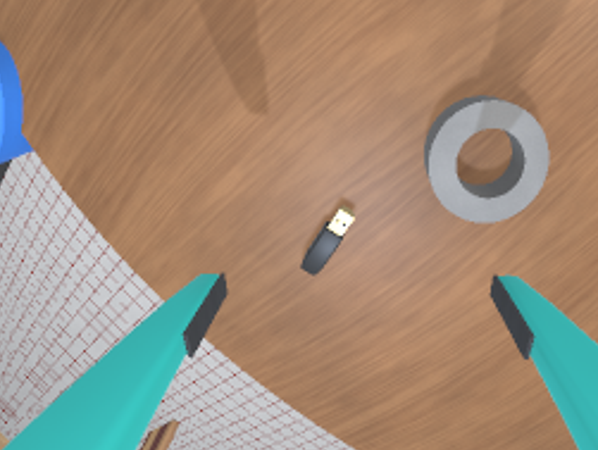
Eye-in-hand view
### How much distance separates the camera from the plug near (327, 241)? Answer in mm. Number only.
198

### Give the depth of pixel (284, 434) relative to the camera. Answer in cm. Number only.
134

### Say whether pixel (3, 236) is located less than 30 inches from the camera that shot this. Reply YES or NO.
NO

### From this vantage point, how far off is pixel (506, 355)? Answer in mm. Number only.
223

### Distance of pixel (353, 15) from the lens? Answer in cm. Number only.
16

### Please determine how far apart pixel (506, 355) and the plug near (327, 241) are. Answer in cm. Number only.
14

